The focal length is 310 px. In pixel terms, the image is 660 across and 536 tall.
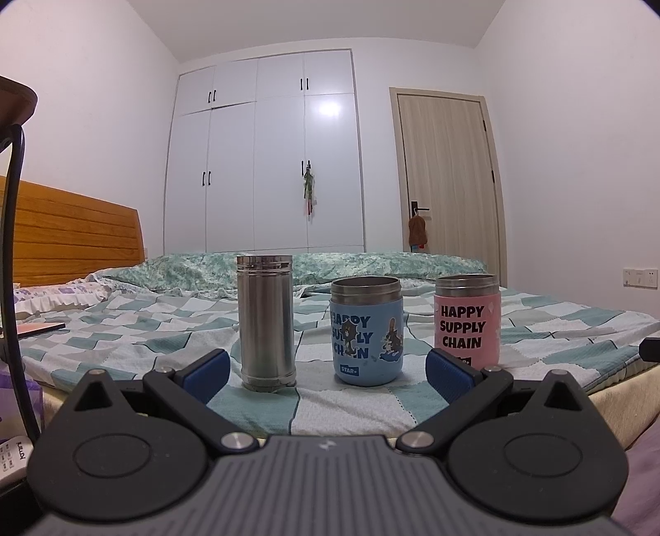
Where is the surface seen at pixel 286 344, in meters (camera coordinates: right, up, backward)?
(-0.047, -0.074, -0.323)

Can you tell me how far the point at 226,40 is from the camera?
214.0cm

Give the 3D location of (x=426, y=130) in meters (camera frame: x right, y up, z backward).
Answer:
(0.804, 1.201, -2.280)

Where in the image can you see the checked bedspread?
(136,330)

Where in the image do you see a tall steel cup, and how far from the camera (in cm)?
[267,322], 31.0 cm

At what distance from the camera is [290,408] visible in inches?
10.10

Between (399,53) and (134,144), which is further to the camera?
(399,53)

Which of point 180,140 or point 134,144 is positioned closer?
point 134,144

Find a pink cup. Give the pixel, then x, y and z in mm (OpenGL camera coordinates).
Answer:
(467, 320), at (144, -47, -298)

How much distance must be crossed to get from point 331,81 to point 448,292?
8.534 feet

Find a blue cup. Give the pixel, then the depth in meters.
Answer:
(366,332), 0.304 meters

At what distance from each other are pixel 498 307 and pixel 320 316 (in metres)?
0.479

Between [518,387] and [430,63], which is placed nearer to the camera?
[518,387]

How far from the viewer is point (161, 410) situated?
0.252 ft

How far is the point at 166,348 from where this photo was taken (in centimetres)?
40.2

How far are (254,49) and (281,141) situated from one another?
3.646ft

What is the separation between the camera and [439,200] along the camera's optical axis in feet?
7.551

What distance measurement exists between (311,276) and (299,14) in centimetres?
238.2

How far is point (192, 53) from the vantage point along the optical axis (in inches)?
87.35

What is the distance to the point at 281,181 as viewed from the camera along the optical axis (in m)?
2.335

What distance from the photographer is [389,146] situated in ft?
7.533
